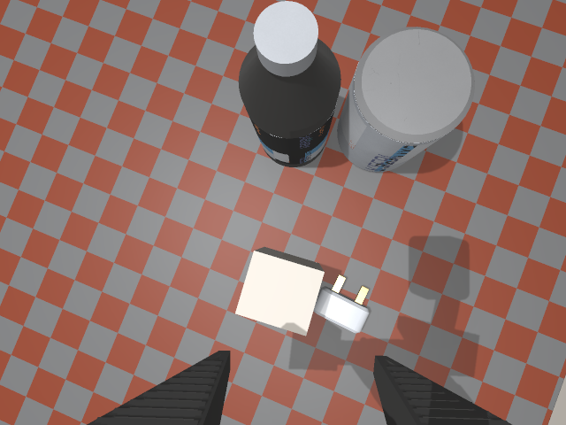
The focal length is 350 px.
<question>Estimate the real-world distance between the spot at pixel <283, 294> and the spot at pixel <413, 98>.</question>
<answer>Approx. 0.153 m</answer>
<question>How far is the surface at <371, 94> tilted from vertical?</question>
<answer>Approx. 90°</answer>
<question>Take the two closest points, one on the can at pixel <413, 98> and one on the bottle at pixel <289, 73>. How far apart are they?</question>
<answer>Approx. 0.009 m</answer>
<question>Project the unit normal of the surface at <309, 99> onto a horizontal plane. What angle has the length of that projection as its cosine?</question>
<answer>Approx. 29°</answer>
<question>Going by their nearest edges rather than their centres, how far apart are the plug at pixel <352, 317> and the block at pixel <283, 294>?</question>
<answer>Approx. 0.004 m</answer>
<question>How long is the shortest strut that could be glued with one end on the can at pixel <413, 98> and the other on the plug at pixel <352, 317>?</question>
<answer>Approx. 0.096 m</answer>
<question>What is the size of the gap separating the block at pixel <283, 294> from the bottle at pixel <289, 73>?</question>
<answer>Approx. 0.077 m</answer>
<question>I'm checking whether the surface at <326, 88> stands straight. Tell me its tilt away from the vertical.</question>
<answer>Approx. 29°</answer>
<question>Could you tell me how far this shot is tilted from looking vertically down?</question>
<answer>Approx. 5°</answer>
